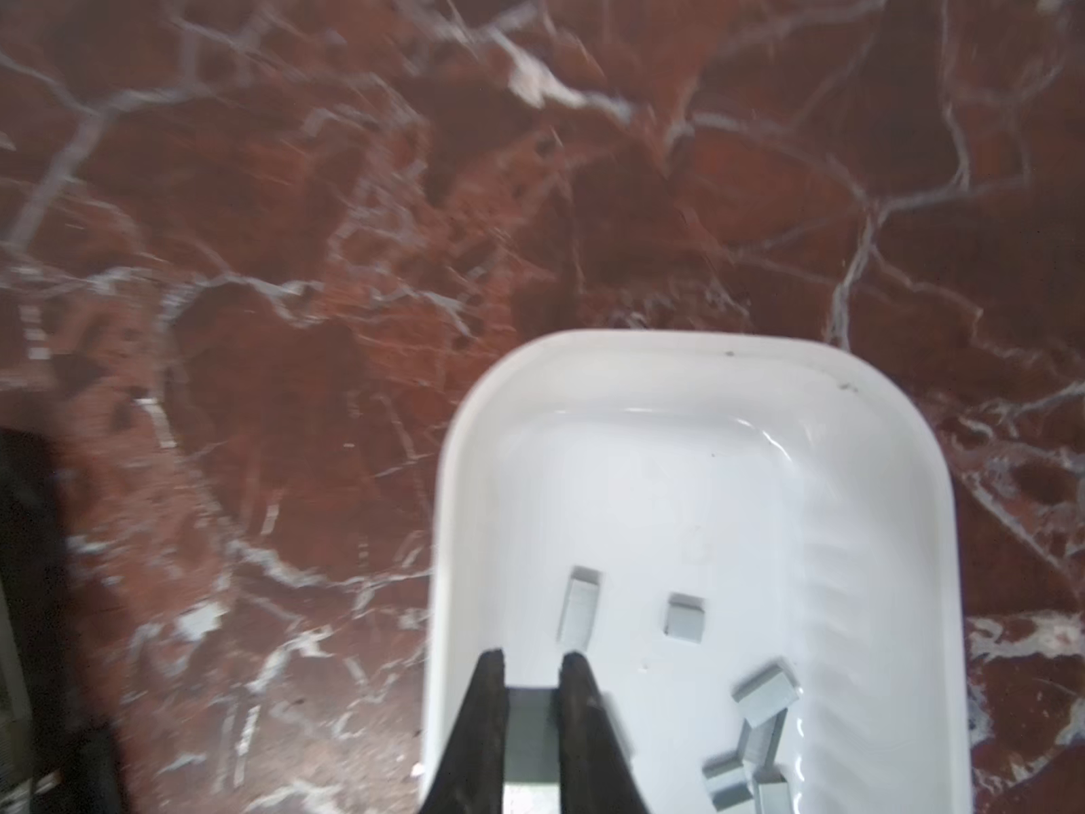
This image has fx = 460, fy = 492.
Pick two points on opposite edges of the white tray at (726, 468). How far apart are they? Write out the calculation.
Physical size ≈ 16.4 cm
Opposite edges: (433, 573), (957, 573)
Size in pixels = 957 − 433 = 524 px
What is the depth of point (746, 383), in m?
0.161
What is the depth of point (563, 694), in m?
0.078
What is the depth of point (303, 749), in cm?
20.5
